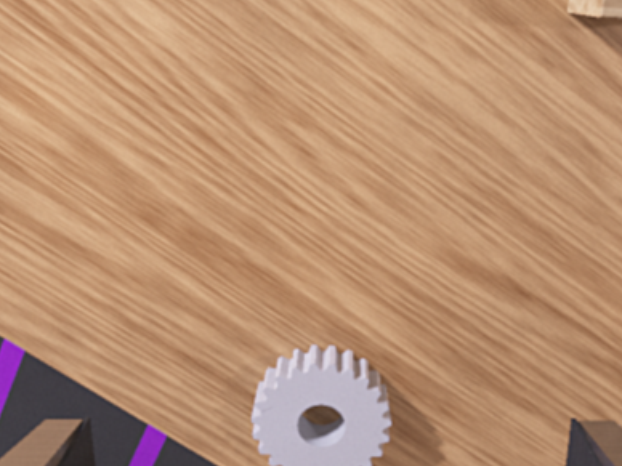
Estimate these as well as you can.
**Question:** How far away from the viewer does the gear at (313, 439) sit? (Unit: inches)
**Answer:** 10 in

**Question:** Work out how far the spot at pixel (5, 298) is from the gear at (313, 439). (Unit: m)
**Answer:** 0.10 m

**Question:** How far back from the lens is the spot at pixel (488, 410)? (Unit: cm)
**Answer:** 25 cm

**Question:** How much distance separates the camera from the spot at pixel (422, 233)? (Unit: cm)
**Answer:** 23 cm

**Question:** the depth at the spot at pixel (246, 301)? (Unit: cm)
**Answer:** 24 cm

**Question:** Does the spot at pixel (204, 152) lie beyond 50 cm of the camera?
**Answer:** No

